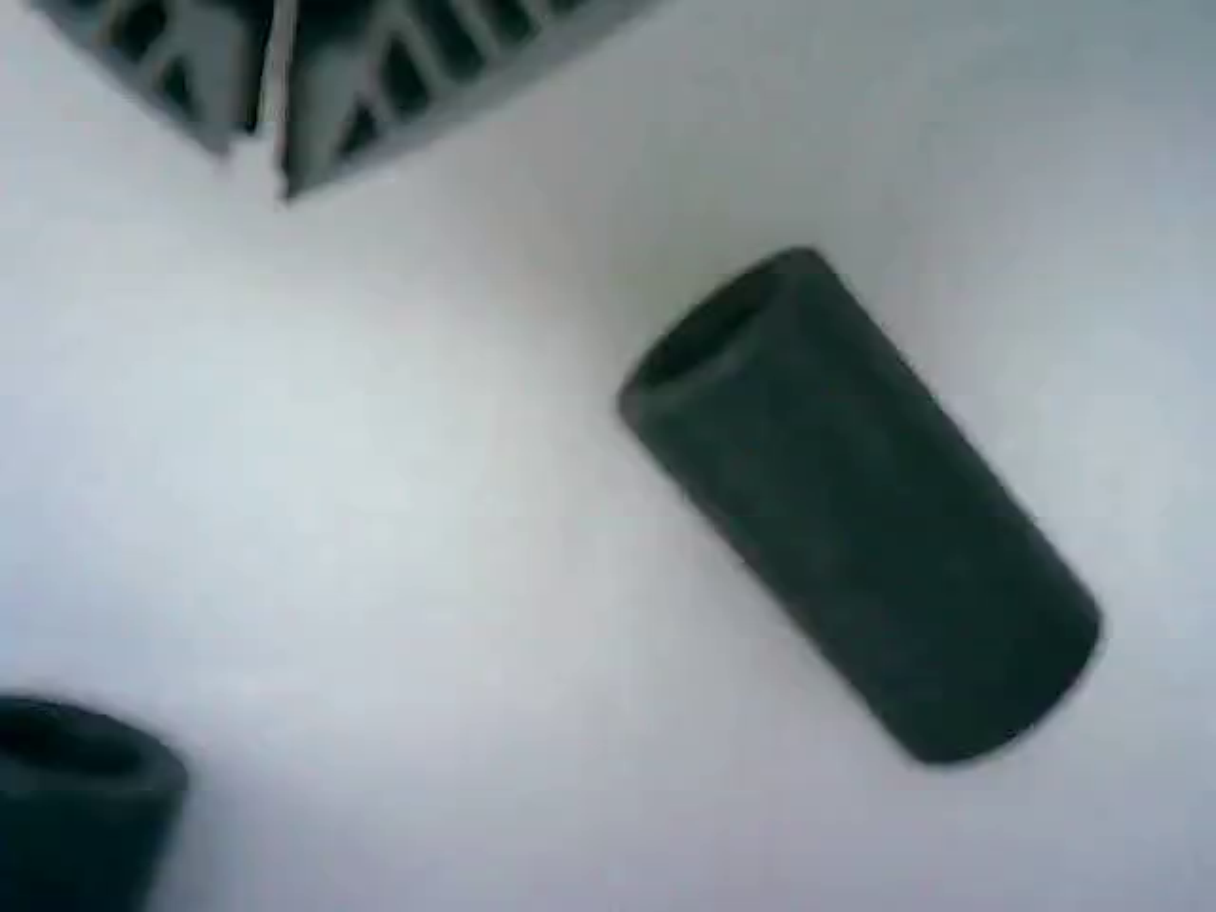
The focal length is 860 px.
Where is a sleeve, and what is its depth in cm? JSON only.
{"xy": [859, 504], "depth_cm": 6.3}
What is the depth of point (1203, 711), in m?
0.084
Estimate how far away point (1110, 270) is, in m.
0.074
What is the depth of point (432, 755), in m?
0.075
